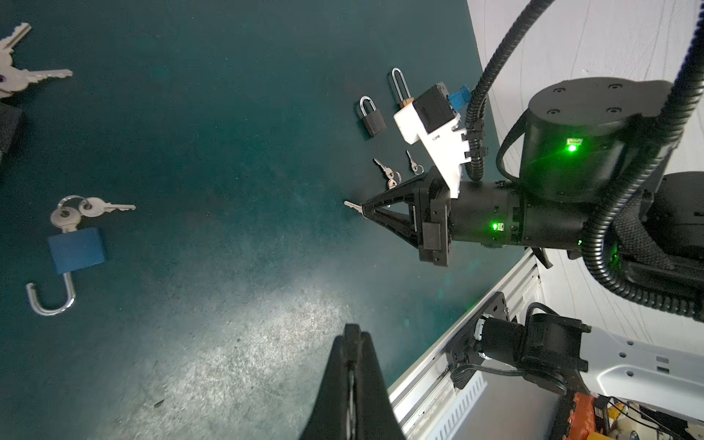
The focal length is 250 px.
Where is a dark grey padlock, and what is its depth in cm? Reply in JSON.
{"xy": [372, 120], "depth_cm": 33.7}
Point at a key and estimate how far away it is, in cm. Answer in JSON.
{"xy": [94, 206], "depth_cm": 18.0}
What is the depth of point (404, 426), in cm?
32.9
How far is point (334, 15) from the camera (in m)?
0.331
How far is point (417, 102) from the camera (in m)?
0.211
